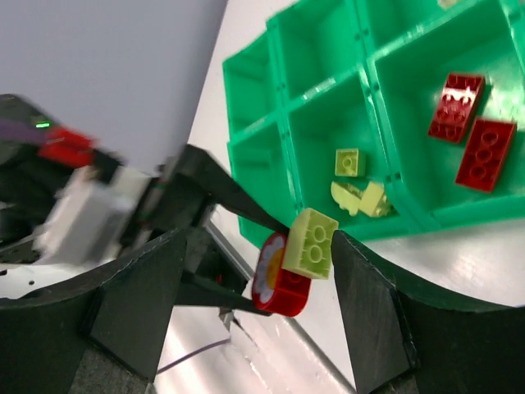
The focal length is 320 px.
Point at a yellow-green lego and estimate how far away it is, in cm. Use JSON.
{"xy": [307, 254], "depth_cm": 23.8}
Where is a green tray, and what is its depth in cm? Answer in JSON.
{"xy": [341, 74], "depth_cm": 33.8}
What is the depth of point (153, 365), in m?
0.110
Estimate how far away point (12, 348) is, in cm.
5.4
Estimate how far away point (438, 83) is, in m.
0.336
